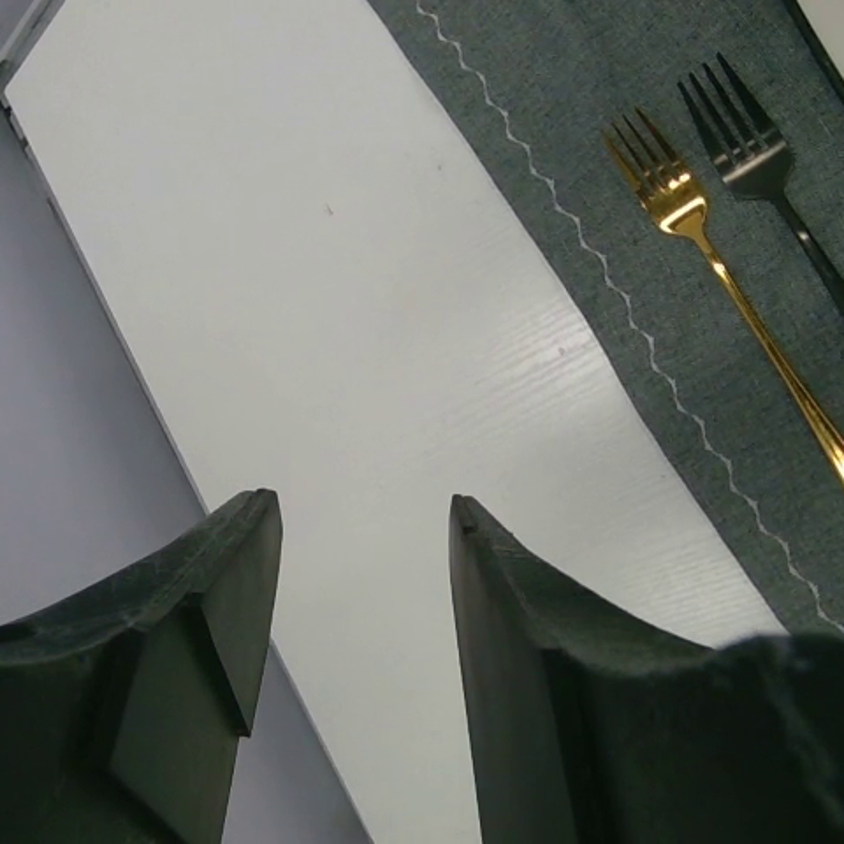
**Determine the axial distance between the fingertips and the placemat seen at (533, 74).**
25.9 cm

**Which way should the end effector shift to line up with the gold fork seen at (669, 192), left or right?**
Right

**How far is the black fork seen at (748, 148) from where the fingertips are?**
25.1 cm

**Could you estimate how far the gold fork seen at (669, 192) is from the camera?**
30.8 cm

